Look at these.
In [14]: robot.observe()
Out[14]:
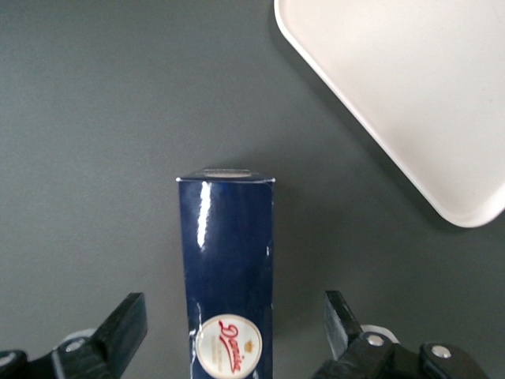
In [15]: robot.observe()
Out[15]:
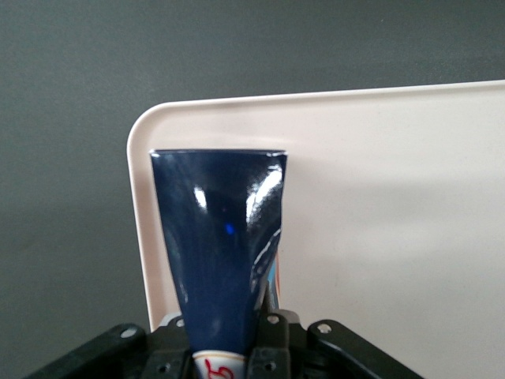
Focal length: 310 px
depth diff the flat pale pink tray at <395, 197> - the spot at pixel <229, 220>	0.127 m
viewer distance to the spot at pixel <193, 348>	0.097 m
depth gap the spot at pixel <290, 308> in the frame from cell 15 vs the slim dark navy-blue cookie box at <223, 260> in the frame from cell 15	0.138 m
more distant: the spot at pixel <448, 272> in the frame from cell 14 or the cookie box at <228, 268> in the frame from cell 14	the spot at pixel <448, 272> in the frame from cell 14
